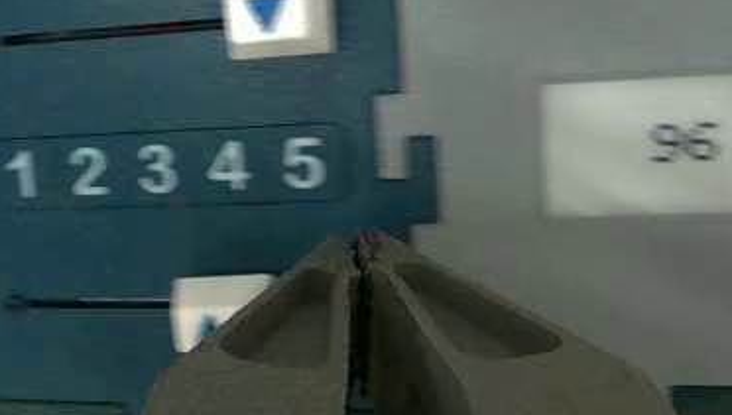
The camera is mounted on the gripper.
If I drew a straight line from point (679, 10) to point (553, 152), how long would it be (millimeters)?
33

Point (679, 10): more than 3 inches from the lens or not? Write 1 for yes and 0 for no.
1

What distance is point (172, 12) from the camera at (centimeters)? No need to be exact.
16

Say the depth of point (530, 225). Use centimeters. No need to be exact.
16

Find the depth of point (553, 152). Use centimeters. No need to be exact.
16

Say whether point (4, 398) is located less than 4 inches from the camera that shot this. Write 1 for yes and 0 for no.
0

